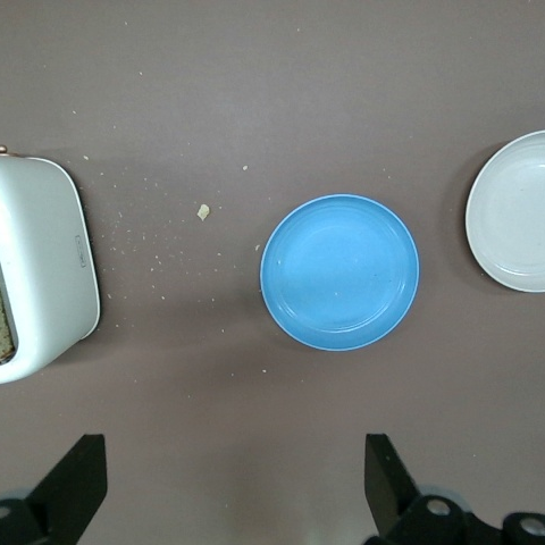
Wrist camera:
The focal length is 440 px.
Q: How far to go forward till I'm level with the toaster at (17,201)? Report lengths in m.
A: 0.254 m
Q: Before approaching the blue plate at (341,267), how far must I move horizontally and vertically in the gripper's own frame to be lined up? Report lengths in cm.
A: right by 10.7 cm, up by 4.0 cm
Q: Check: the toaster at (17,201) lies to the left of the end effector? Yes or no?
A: yes
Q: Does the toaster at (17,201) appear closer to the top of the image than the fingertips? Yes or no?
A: yes
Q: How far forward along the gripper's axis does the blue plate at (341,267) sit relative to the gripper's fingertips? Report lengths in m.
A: 0.405 m
